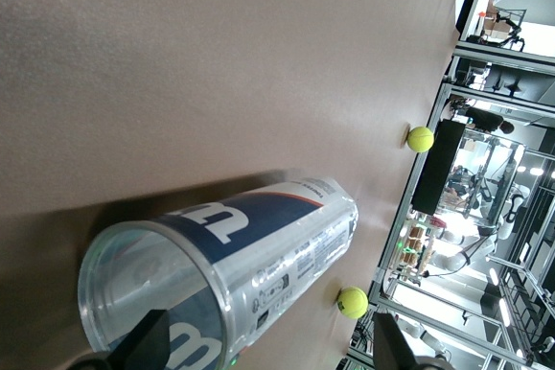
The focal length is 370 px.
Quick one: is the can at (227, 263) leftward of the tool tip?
yes

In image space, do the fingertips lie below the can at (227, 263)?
yes

